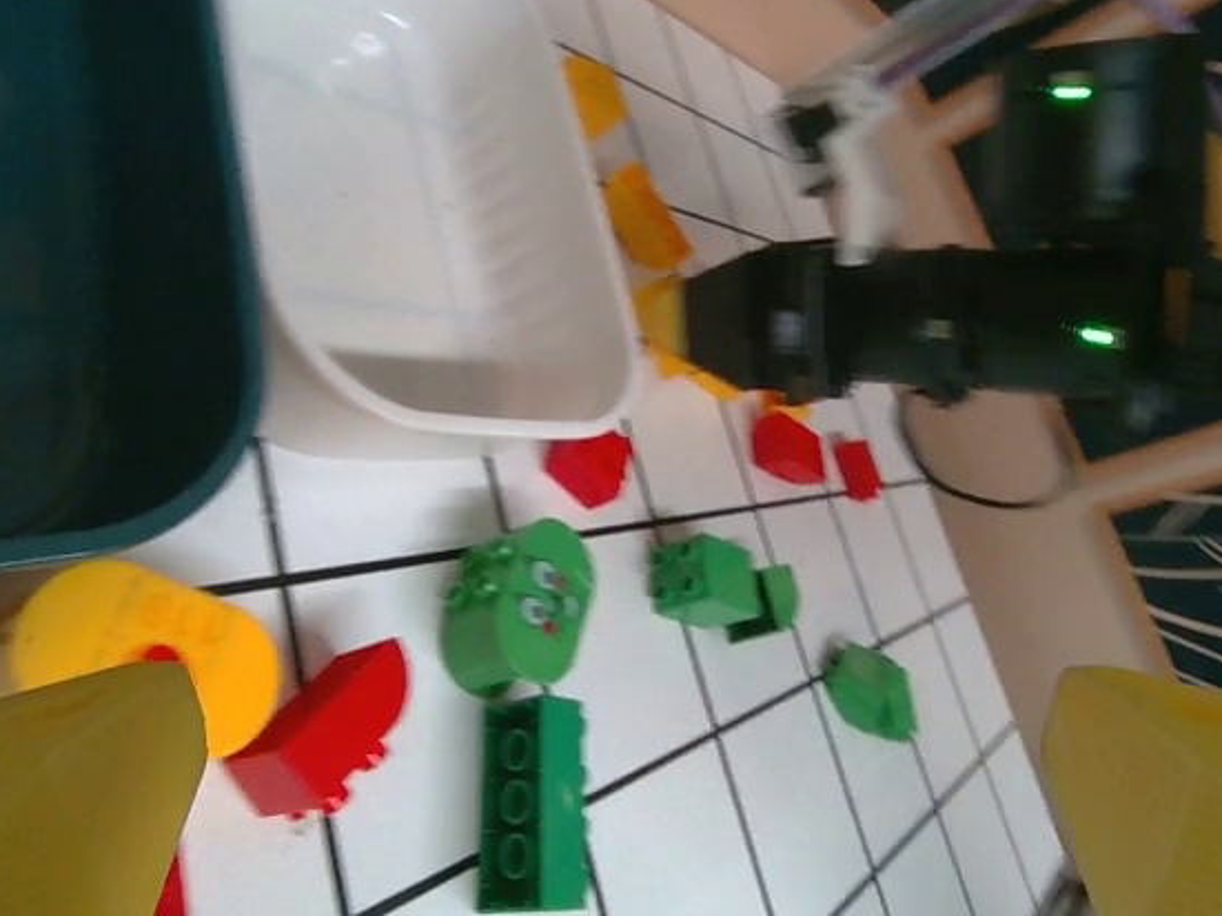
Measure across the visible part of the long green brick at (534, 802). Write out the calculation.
Real span ≈ 3.5 cm
Endpoints: (482, 802), (584, 802)
Span in pixels = 584 - 482 = 102 px
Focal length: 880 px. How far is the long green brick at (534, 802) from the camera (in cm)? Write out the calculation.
Depth = focal length · real span / span in pixels = 880 · 3.5 / 102 = 30.2 cm
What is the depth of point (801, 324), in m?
0.345
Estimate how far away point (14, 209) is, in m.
0.250
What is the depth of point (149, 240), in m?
0.248
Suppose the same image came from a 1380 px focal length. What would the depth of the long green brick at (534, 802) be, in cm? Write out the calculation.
Depth = focal length · real span / span in pixels = 1380 · 3.5 / 102 = 47.4 cm
